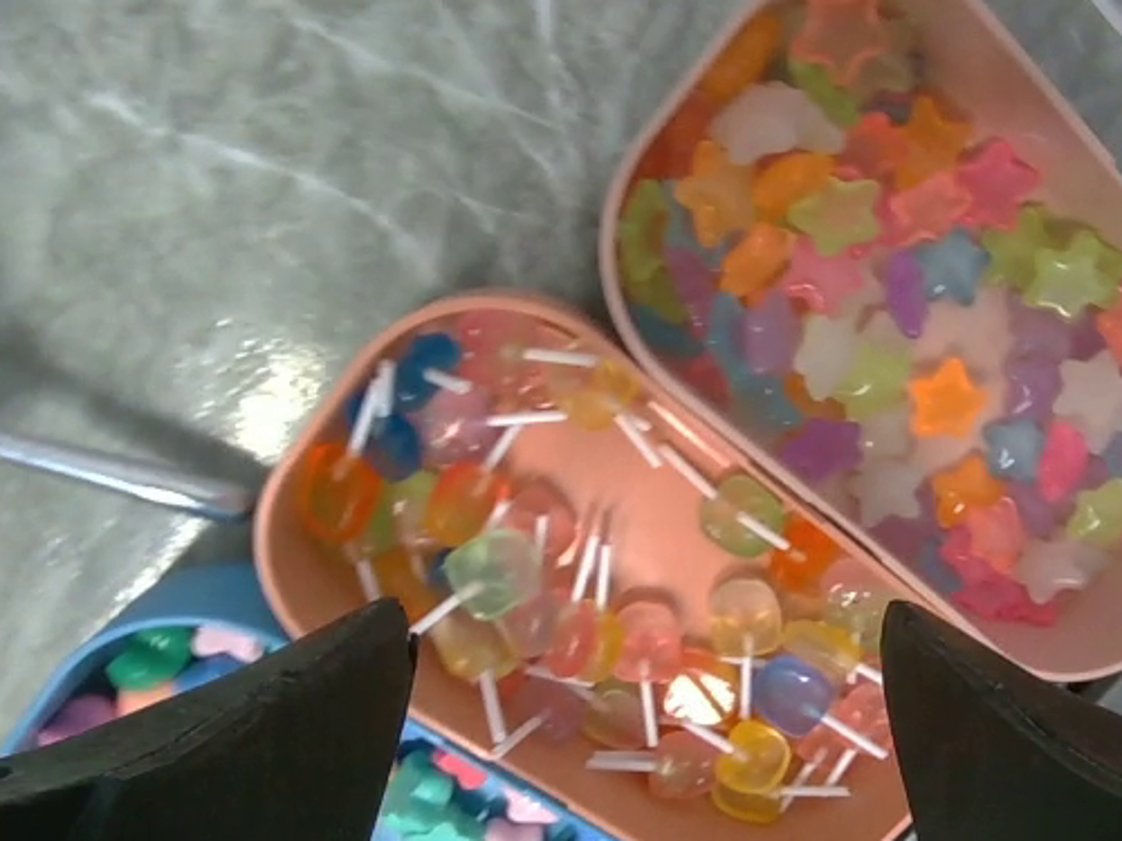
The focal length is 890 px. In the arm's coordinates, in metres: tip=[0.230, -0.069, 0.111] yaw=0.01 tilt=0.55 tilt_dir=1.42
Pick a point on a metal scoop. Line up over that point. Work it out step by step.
Metal scoop: pixel (200, 496)
Where the gripper would land: (623, 468)
Gap right in the picture ≈ -0.105 m
Gap up in the picture ≈ -0.001 m
Picture right, in the arm's axes = (cos(yaw), sin(yaw)) = (cos(0.01), sin(0.01)) = (1.000, 0.010)
Picture up, in the arm's axes = (-sin(yaw), cos(yaw)) = (-0.010, 1.000)
Move = gap right × picture right + gap up × picture up = -0.105 × (1.000, 0.010) + (-0.001) × (-0.010, 1.000) = (-0.105, -0.002) m
Goal = tip + move = (0.230, -0.069) + (-0.105, -0.002) = (0.125, -0.071) m
Distance to move = √((-0.105)² + (-0.002)²) = 0.105 m
Already lined up (within 0.02 m)? 0.105 ≥ 0.02, so no
